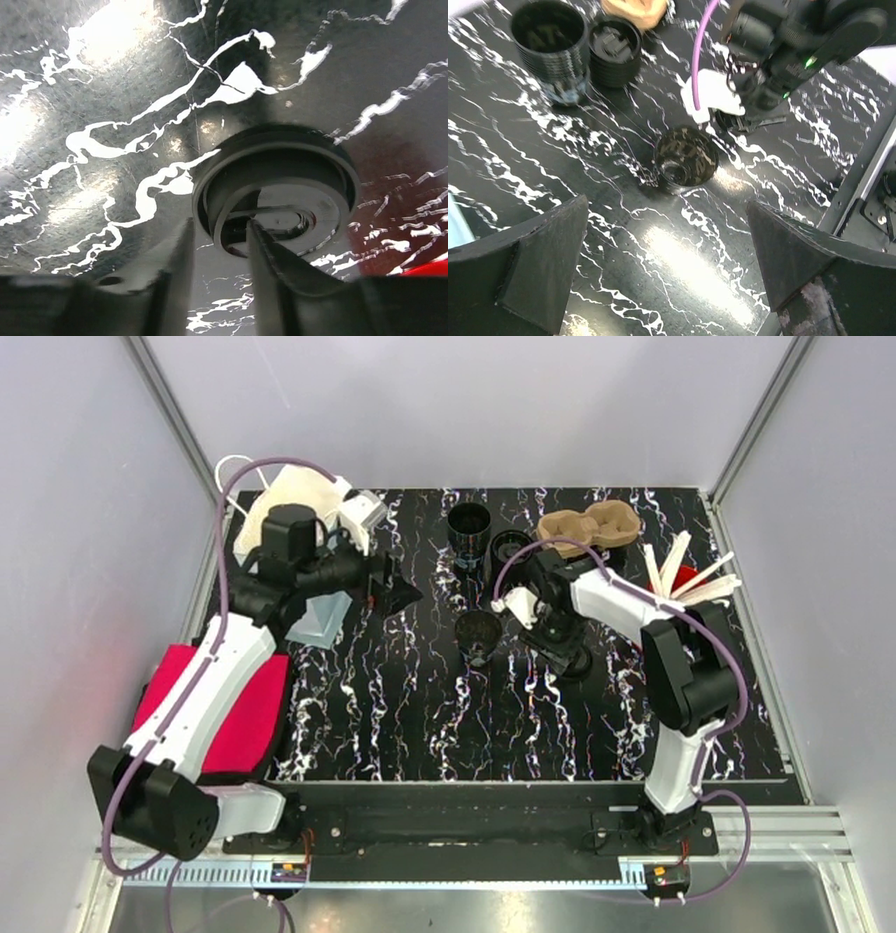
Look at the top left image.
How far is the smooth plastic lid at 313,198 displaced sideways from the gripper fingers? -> right by 4.4 cm
